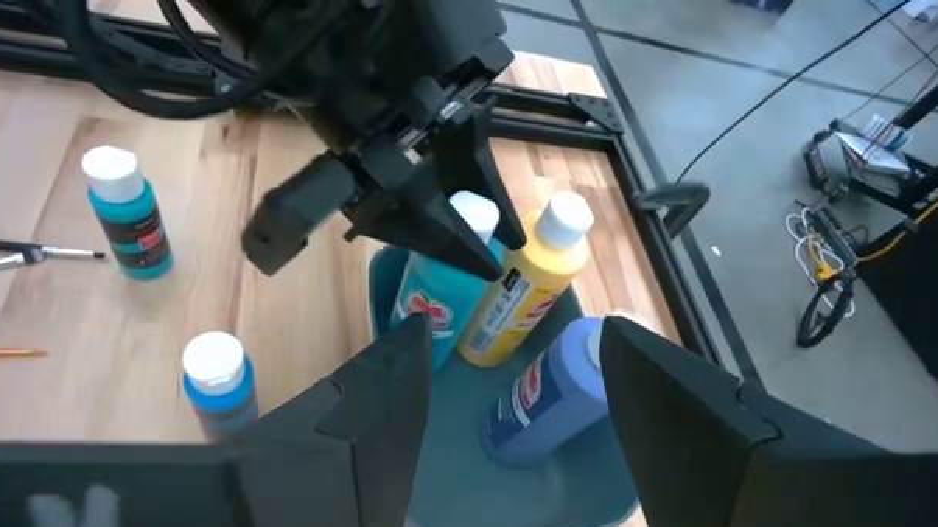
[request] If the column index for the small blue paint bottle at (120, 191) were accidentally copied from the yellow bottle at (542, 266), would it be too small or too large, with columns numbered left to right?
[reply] too large
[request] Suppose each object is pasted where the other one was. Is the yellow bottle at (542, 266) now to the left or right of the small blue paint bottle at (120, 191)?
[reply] left
